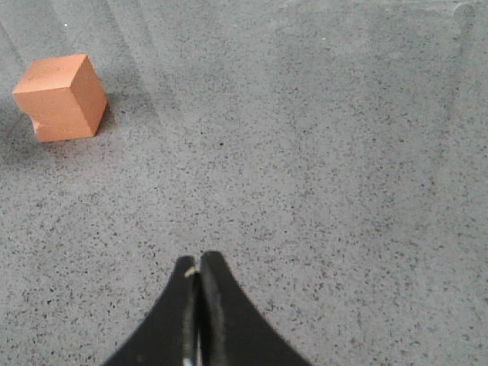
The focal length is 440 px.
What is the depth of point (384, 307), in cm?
26.4
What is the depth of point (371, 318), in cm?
26.1
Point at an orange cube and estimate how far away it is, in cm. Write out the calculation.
Position in the image: (59, 92)
Edge pixels: (17, 104), (104, 92)
Span in the image = √((104 - 17)² + (104 - 92)²) = 88 px
True span ≈ 8.7 cm
Distance from the camera = focal length · true span / span in the image = 440 · 8.7 / 88 = 43.5 cm
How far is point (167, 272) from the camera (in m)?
0.311
